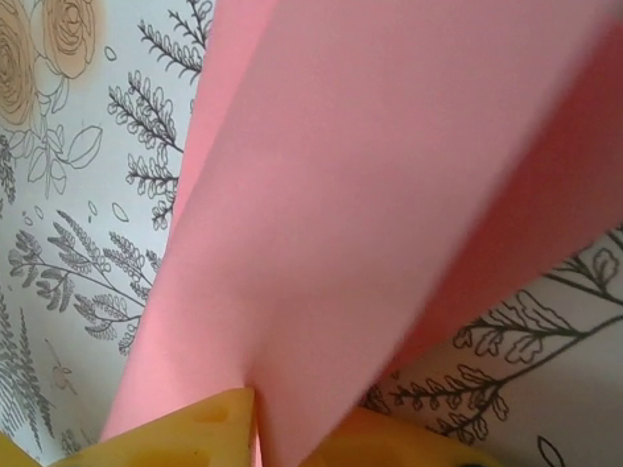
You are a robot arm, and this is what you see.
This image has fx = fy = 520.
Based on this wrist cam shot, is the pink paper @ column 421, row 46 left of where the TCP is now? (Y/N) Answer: N.
